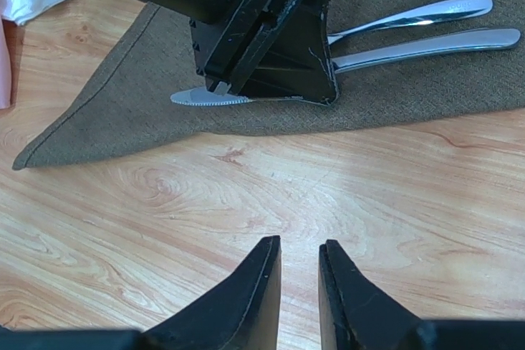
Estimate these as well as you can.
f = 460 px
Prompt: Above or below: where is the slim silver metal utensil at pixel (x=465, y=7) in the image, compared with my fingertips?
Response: The slim silver metal utensil at pixel (x=465, y=7) appears above the fingertips in the image.

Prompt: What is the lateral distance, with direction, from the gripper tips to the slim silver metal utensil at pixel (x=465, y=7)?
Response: About 10.5 cm right, I think.

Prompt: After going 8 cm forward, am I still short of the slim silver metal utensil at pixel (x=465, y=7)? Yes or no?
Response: Yes.

